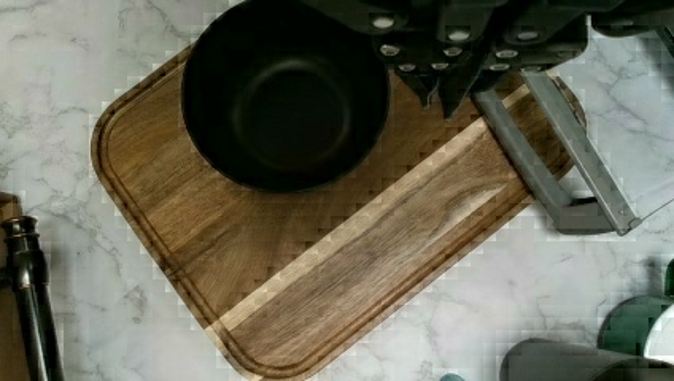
Depth reading at the bowl seen at <285, 96>? (in cm) Number only. 45.9
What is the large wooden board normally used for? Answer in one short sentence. It is normally used for cutting food on.
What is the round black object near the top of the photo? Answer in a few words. A black bowl.
Please tell me the depth of the tray seen at <358, 254> as seen from the camera. (in cm) Number only. 43.8
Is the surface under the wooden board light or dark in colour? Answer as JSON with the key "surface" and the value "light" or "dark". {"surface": "light"}
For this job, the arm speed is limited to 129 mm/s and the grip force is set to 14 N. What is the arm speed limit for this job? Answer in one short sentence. The arm speed limit is 129 mm/s.
